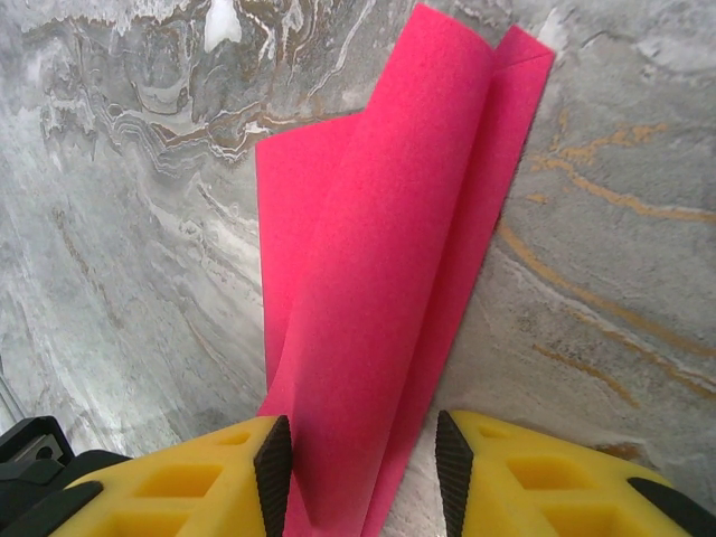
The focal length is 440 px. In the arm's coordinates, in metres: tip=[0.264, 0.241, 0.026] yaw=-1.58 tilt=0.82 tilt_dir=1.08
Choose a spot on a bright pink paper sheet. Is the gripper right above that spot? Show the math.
Bright pink paper sheet: pixel (382, 198)
Spot straight below the gripper: (364, 434)
Offset right in the image ≈ 0.013 m
Offset up in the image ≈ 0.049 m
Image right, in the arm's axes = (cos(yaw), sin(yaw)) = (cos(-1.58), sin(-1.58)) = (-0.009, -1.000)
Image up, in the arm's axes = (-sin(yaw), cos(yaw)) = (1.000, -0.009)
Move = offset right · image right + offset up · image up = 0.013 · (-0.009, -1.000) + 0.049 · (1.000, -0.009) = (0.049, -0.013) m
Goal = tip + move = (0.264, 0.241) + (0.049, -0.013) = (0.313, 0.228) m
Length of the move = √(0.049² + (-0.013)²) = 0.051 m
Lined up (within 0.02 m)? 0.051 ≥ 0.02, so no
